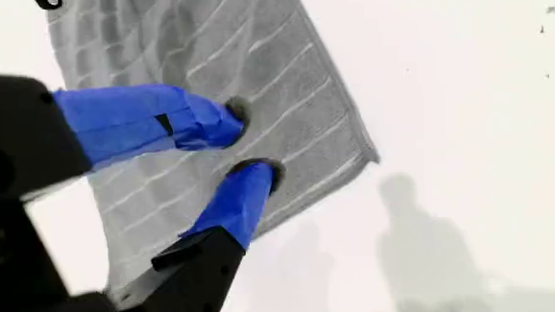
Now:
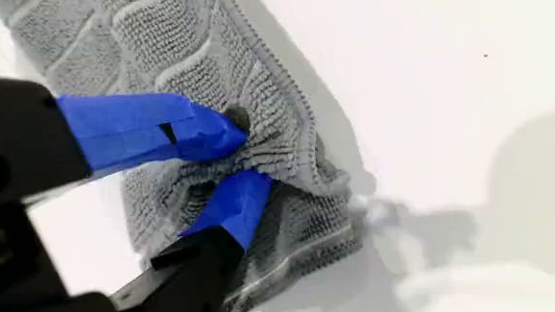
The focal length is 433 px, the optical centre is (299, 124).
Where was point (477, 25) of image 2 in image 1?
[427, 70]
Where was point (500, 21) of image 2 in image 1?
[440, 68]
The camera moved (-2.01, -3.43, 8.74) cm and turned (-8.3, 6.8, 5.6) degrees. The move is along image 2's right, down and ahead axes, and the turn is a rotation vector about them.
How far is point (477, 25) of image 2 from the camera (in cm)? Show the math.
Match in image 1: (427, 70)
Lens distortion: small
Without the rotation = (427, 70) rotated by (8.3, -6.8, -5.6) degrees = (367, -3)
Shift in x = 367 − 477 = -110 px
Pixels from centre = 367 − 299 = 68 px
Depth = (focal length × move right − pixels from centre × move ahead) ÷ shift = (433 × (-2.01) − 68 × 8.74) ÷ (-110) = (-870.33 − 594.32) ÷ (-110) = -1464.65 ÷ (-110) = 13.3 cm
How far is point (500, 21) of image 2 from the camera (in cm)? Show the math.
Match in image 1: (440, 68)
Lens distortion: small
Without the rotation = (440, 68) rotated by (8.3, -6.8, -5.6) degrees = (379, -6)
Shift in x = 379 − 500 = -121 px
Pixels from centre = 379 − 299 = 80 px
Depth = (focal length × move right − pixels from centre × move ahead) ÷ shift = (433 × (-2.01) − 80 × 8.74) ÷ (-121) = (-870.33 − 699.2) ÷ (-121) = -1569.53 ÷ (-121) = 13.0 cm
